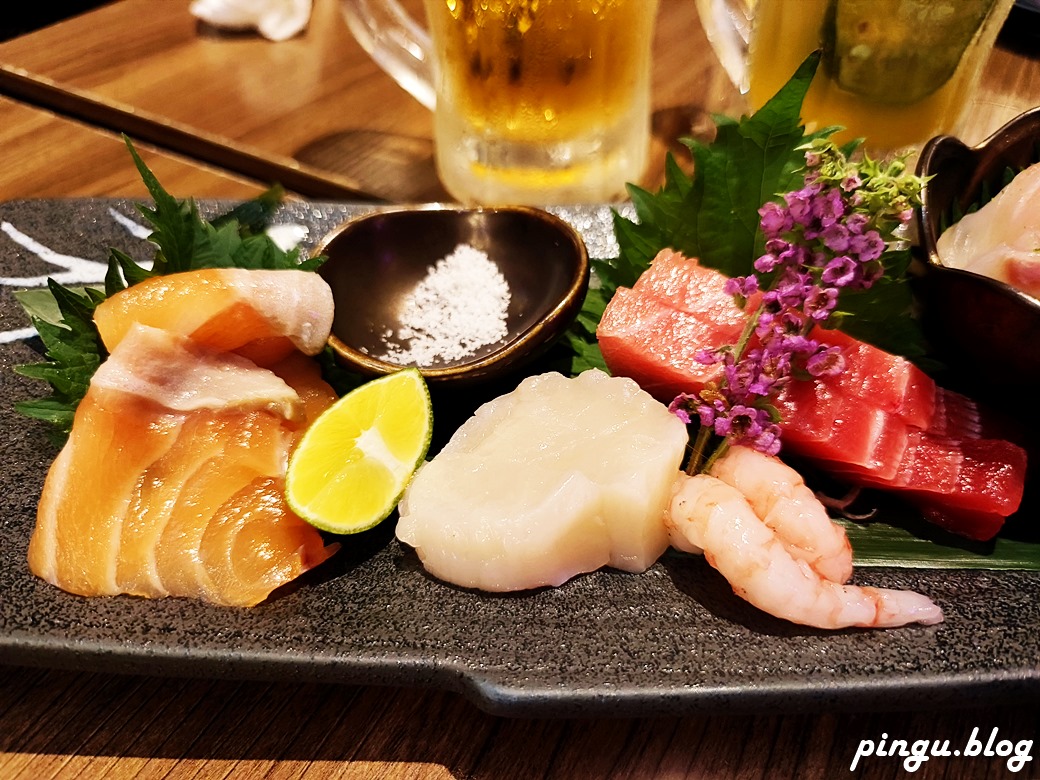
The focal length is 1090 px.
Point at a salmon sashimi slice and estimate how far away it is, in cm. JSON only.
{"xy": [177, 476], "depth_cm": 26.1}
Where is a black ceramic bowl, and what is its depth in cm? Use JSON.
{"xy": [410, 258], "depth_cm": 33.4}
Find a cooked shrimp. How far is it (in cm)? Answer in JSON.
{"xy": [776, 564], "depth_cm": 23.7}
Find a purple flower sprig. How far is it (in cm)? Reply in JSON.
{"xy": [800, 292], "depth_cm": 25.7}
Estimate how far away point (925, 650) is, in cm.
23.1
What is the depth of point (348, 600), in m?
0.253
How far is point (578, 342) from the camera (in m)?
0.314
